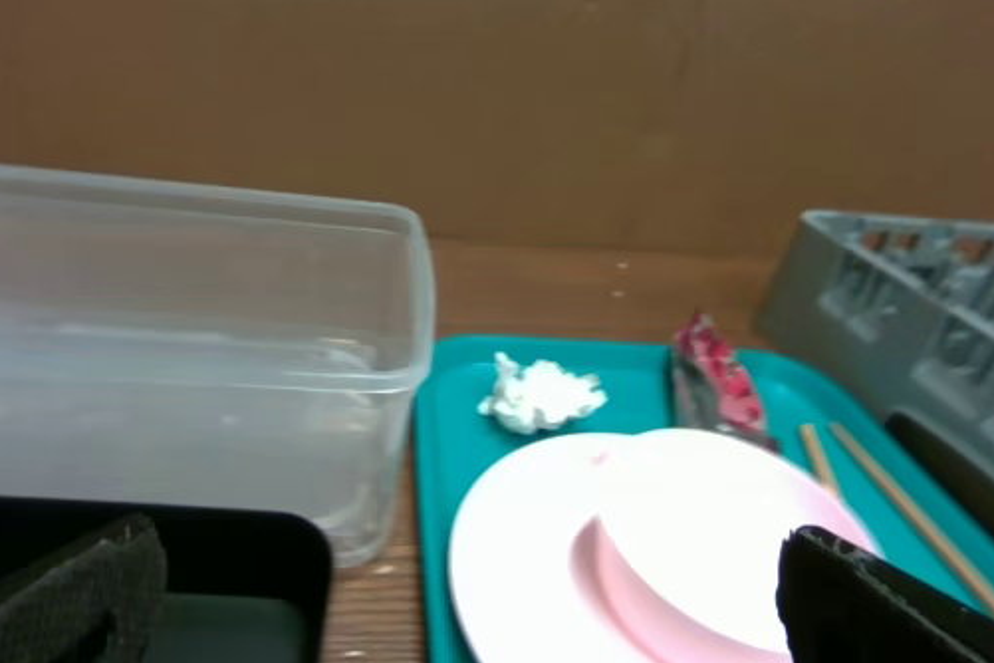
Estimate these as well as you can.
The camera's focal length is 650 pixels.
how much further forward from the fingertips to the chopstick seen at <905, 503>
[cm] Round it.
Something like 22 cm.
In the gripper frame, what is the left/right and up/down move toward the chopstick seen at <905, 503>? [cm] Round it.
It's 25 cm right and 19 cm down in the gripper's frame.
